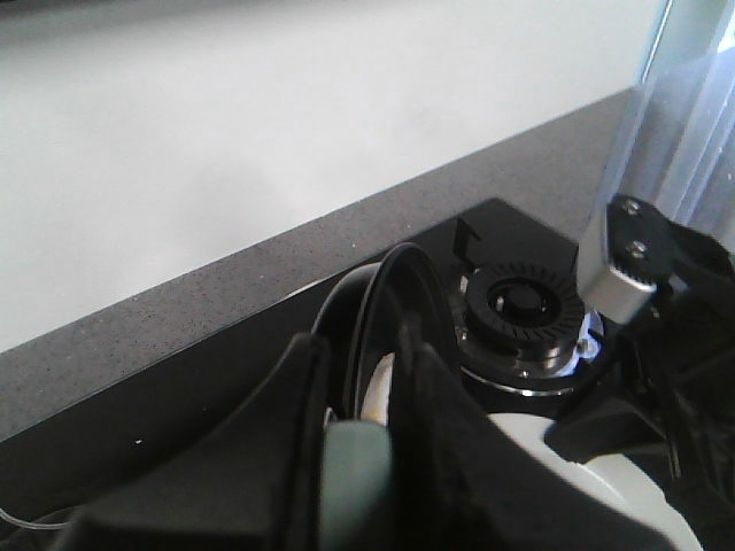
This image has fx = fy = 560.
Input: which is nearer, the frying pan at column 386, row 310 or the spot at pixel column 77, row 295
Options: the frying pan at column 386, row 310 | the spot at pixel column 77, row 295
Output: the frying pan at column 386, row 310
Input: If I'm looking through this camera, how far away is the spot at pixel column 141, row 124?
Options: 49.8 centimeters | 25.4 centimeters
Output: 49.8 centimeters
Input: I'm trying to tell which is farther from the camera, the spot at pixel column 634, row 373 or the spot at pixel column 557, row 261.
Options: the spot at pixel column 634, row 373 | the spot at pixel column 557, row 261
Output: the spot at pixel column 557, row 261
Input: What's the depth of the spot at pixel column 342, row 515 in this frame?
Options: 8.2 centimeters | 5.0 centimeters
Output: 8.2 centimeters
